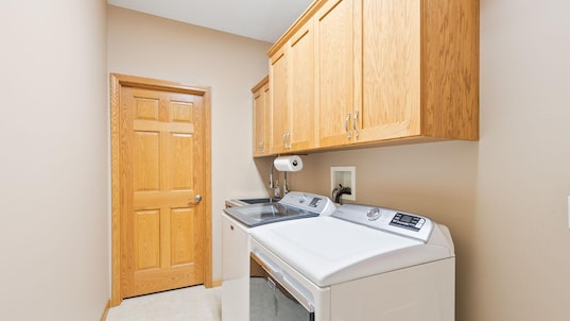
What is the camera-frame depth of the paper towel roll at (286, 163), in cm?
206.2
